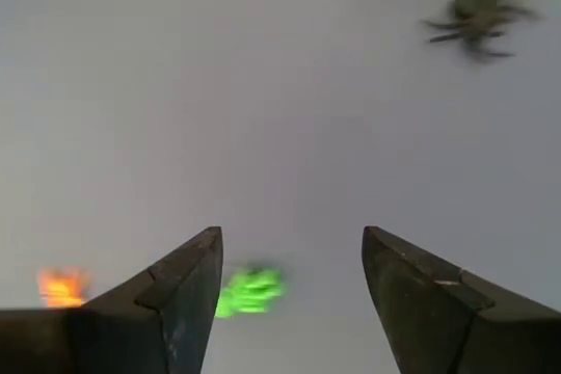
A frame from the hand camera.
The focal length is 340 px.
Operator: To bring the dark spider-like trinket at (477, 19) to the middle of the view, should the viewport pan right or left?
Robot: right
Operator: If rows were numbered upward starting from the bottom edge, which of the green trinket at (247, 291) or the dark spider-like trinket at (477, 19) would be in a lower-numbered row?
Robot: the green trinket
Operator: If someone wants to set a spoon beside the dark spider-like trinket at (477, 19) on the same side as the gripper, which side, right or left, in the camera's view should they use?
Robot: left
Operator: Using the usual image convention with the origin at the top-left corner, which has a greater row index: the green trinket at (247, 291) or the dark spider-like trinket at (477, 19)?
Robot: the green trinket
